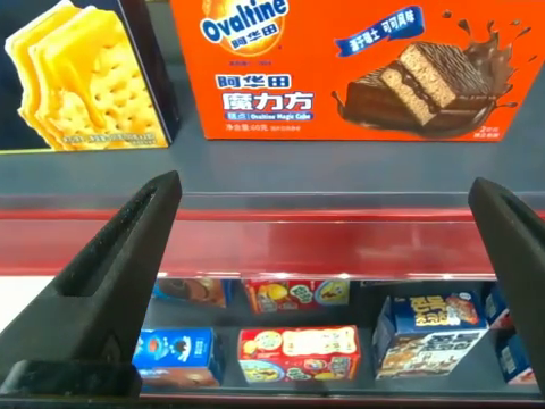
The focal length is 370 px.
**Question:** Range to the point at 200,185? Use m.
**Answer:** 0.189 metres

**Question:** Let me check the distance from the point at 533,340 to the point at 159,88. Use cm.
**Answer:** 18.9 centimetres

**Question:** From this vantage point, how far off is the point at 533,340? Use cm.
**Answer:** 8.8 centimetres

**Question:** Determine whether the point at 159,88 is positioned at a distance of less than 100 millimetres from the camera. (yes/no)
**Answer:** no

